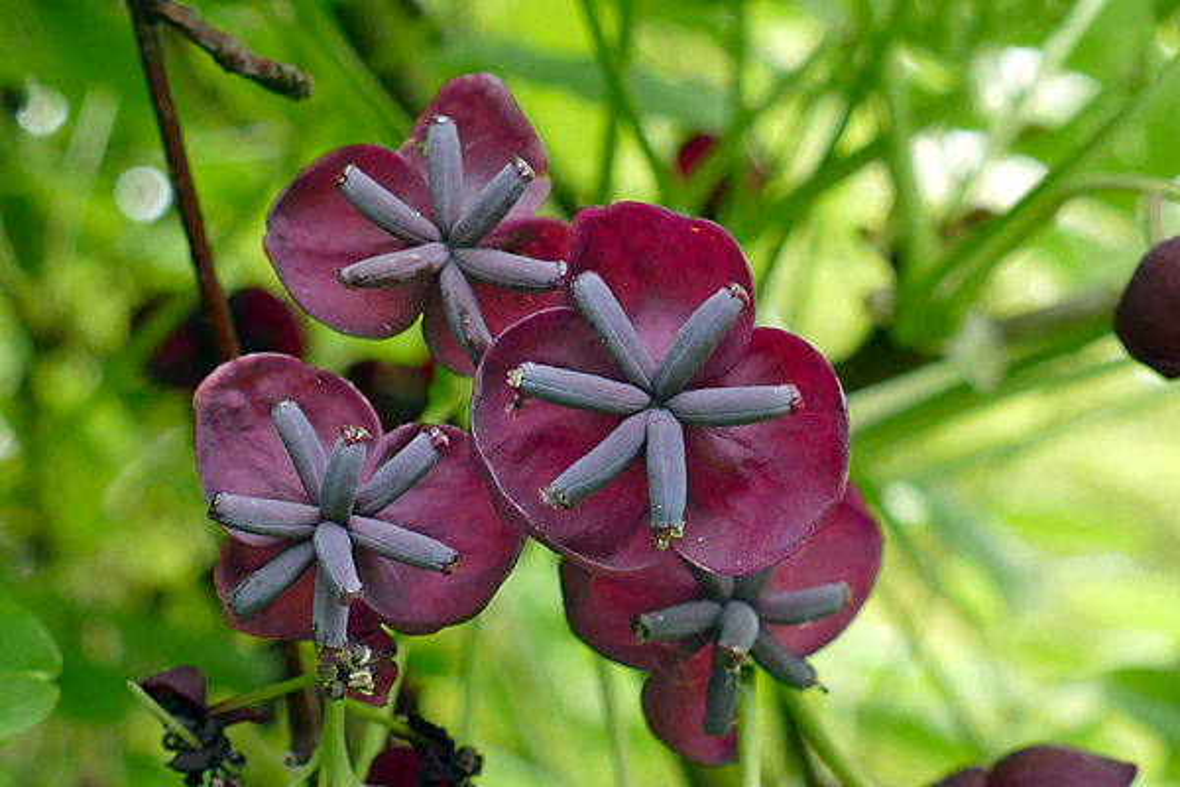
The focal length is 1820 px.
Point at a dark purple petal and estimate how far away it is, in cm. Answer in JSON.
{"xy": [447, 524], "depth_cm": 13.6}
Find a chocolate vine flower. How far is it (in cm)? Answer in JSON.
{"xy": [661, 408], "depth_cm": 13.2}
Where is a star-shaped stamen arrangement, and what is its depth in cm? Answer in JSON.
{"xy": [649, 402], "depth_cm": 13.2}
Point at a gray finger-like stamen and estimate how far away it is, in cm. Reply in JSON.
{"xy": [579, 390], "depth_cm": 13.0}
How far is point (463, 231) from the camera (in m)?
0.141
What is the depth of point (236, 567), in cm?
13.6
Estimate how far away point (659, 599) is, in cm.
14.1
